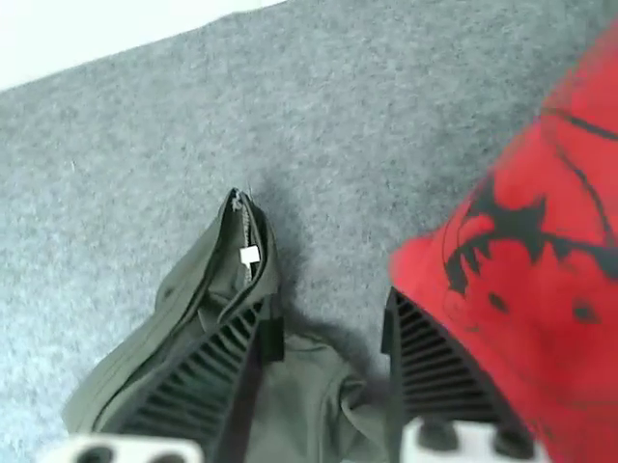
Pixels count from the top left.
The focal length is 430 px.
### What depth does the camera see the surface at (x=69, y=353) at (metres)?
0.369 meters.

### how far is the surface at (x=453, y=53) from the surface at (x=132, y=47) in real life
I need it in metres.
0.307 meters.

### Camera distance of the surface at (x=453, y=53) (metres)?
0.360 meters.

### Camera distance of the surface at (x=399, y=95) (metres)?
0.361 meters.

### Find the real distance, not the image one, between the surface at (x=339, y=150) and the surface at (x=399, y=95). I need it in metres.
0.068 meters.

